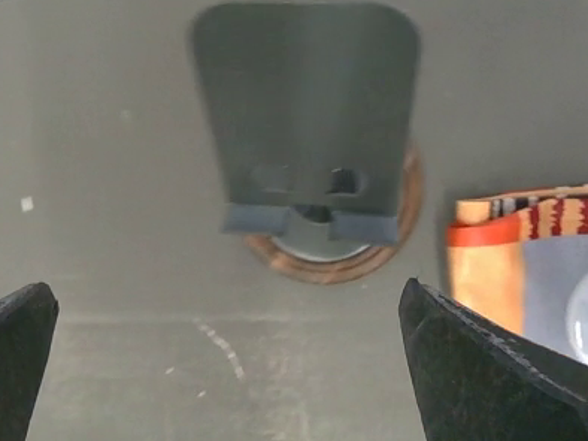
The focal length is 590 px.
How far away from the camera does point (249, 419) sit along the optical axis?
1.005 feet

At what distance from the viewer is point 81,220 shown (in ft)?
1.027

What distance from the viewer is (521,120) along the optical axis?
28.8cm

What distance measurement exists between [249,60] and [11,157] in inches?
7.99

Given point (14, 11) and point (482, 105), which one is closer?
point (482, 105)

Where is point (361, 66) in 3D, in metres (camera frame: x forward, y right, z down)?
(0.173, 0.020, -0.045)

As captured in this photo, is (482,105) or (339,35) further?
(482,105)

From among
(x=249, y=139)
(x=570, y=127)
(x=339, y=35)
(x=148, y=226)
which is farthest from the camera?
(x=148, y=226)

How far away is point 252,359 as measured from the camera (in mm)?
305

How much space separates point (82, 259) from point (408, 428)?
0.192 metres

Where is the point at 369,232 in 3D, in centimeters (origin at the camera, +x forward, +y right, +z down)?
(22.9, 2.9, 0.5)

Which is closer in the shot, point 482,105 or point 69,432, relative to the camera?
point 482,105

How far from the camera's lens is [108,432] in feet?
1.034

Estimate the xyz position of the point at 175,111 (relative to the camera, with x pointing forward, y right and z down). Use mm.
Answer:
(305, -63, -58)

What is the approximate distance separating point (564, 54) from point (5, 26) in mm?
293

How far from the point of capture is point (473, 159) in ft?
0.953

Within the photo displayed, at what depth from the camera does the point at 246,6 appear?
0.161m

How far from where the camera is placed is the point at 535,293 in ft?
0.919

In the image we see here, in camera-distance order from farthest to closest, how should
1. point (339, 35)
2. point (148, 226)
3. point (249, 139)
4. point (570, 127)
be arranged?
point (148, 226), point (570, 127), point (249, 139), point (339, 35)

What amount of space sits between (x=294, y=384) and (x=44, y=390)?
0.142m

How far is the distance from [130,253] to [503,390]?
0.806ft

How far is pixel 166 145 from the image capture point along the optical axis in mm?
307

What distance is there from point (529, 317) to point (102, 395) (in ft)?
0.731
